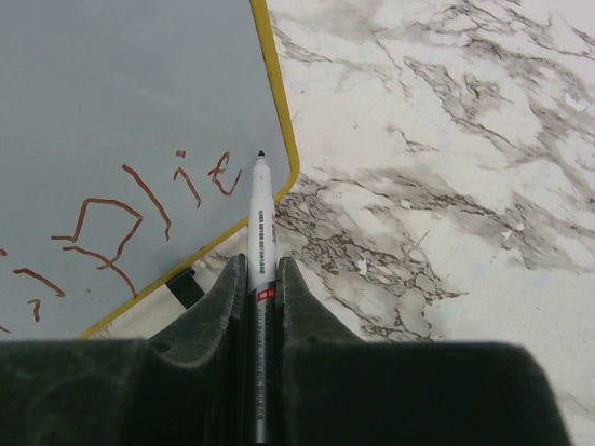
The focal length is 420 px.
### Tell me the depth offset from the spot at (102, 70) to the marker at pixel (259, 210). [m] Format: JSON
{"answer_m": 0.036}

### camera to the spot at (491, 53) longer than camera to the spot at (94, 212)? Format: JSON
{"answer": true}

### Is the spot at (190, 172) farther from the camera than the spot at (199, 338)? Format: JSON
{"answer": true}

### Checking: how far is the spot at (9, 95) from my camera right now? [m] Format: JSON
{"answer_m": 0.112}

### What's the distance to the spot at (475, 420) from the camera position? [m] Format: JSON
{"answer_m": 0.031}

